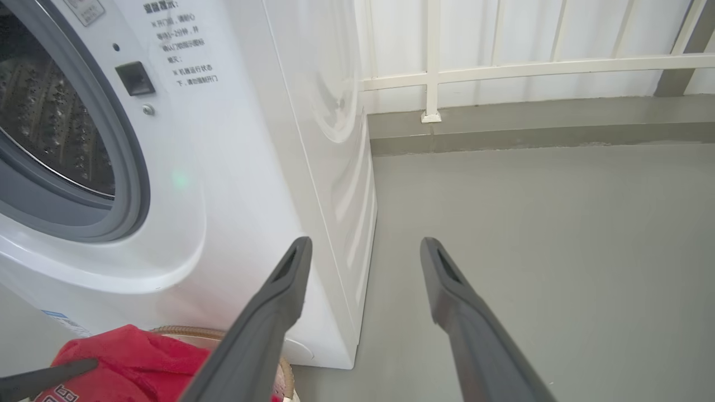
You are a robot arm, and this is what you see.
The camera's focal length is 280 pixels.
camera to the point at <197, 244> distance pls
Measure in millimeters. A rough figure will do. Leave out the unit. Answer: 297
Next: the point at <406, 342> or the point at <163, 102>, which is closer to the camera? Answer: point at <163, 102>
In three-dimensional space, how far apart are the point at <209, 226> and the point at <124, 199> in millimeters? A rough figure will do. Leave out the unit. Answer: 104
Camera-wise, the point at <57, 210> or the point at <209, 226>, which is closer? Answer: point at <209, 226>
How far is the point at <124, 199> from me, looking through this camera in millimeters? A rough figure will do. Leave out the unit. Answer: 280
Using depth, how far is the point at <406, 342> from the point at <57, 210> in millimeters? A rough figure will do. Leave out the unit. Answer: 577
Guess how far the point at <331, 272> is from the lens. Measure in millimeters. A rough figure will do. Leave out the unit. Answer: 337
